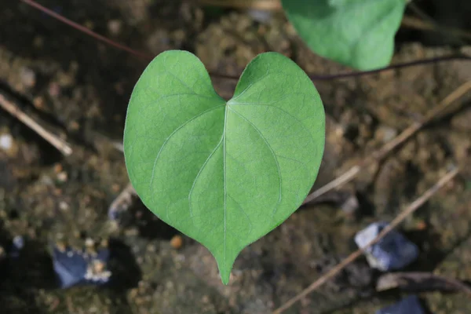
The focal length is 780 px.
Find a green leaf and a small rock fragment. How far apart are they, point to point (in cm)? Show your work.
Green leaf: pixel (223, 149), depth ≈ 20.4 cm
Small rock fragment: pixel (386, 248), depth ≈ 26.9 cm
Gap in the image plane ≈ 6.5 cm
Depth gap = 26.9 - 20.4 = 6.5 cm
Straight-line distance = √(gap in the image plane² + depth gap²) = √(6.5² + 6.5²) = 9.2 cm
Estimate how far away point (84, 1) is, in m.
0.29
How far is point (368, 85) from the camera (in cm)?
30.4
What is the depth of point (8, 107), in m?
0.27
